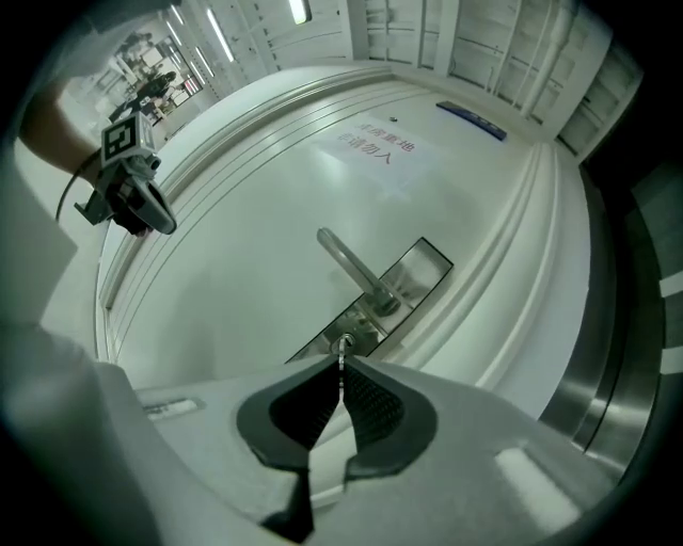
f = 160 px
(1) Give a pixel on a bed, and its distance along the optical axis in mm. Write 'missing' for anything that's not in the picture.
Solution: missing
(2) Report the depth value at the handle. Write 'missing' for anything that's not in the picture.
Solution: Approx. 183 millimeters
(3) How far does the surface at column 360, row 140 lie from the point of view of this shot?
Solution: Approx. 341 millimeters
